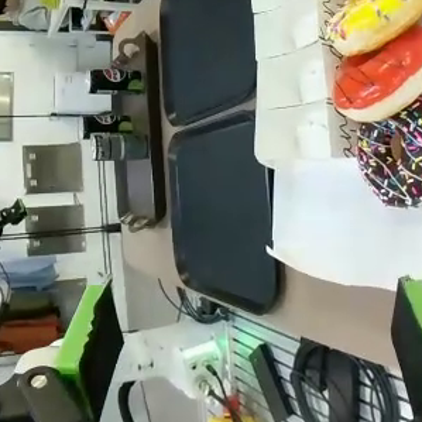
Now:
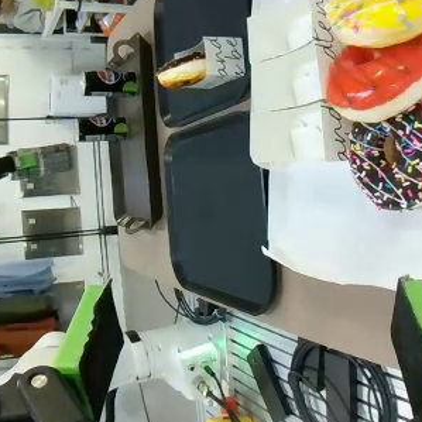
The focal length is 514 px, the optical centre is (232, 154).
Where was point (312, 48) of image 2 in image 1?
[318, 47]
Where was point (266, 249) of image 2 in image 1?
[270, 248]
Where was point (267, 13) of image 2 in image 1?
[273, 11]
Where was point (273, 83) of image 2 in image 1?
[278, 81]
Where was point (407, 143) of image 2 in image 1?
[411, 140]
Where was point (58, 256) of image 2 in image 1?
[61, 253]
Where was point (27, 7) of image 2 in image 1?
[33, 5]
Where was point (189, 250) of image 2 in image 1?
[193, 248]
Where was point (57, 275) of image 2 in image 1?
[59, 272]
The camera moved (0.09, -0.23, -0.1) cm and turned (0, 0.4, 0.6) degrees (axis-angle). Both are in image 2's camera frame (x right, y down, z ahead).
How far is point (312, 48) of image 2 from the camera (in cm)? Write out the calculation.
In image 1: (318, 47)
Lens distortion: small
With the camera's turn undone = (318, 47) rotated by (0, -0.4, -0.6) degrees = (313, 46)
Parallax in y = 46 - 48 = -2 px, too small to triangulate
Depth by eye ≈ 46.4 cm
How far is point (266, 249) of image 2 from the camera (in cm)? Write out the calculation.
In image 1: (270, 248)
Lens distortion: small
With the camera's turn undone = (270, 248) rotated by (0, -0.4, -0.6) degrees = (267, 248)
Parallax in x = 267 - 266 = 1 px, too small to triangulate
Depth by eye ≈ 58.0 cm
